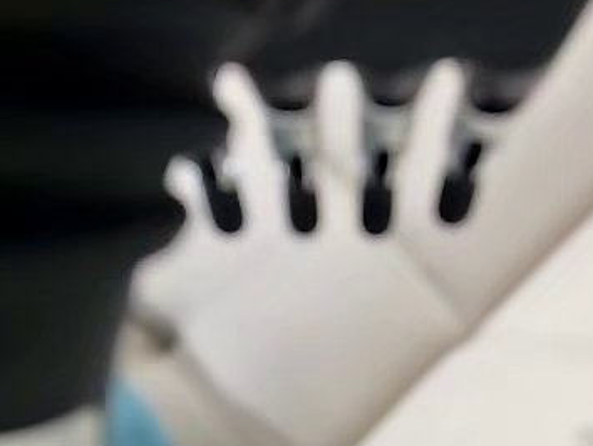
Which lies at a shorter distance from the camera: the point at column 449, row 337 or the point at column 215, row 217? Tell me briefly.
The point at column 215, row 217 is nearer.
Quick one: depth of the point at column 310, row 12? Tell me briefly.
The camera is 2.9 in from the point at column 310, row 12.
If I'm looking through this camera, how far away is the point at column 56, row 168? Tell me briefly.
2.0 in.
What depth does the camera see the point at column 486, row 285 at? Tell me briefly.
Depth: 20.0 in.
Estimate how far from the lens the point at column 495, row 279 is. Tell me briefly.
The camera is 20.0 in from the point at column 495, row 279.
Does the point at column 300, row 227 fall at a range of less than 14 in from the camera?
yes
